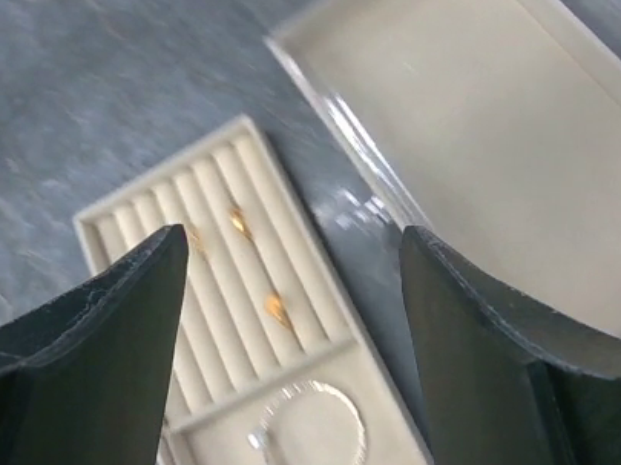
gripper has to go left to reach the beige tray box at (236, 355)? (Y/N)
Y

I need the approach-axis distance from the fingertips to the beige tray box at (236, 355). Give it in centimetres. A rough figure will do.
Estimated 6 centimetres.

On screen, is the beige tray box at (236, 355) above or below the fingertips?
In the camera image, the beige tray box at (236, 355) is below the fingertips.

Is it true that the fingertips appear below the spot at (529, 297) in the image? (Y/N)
N.

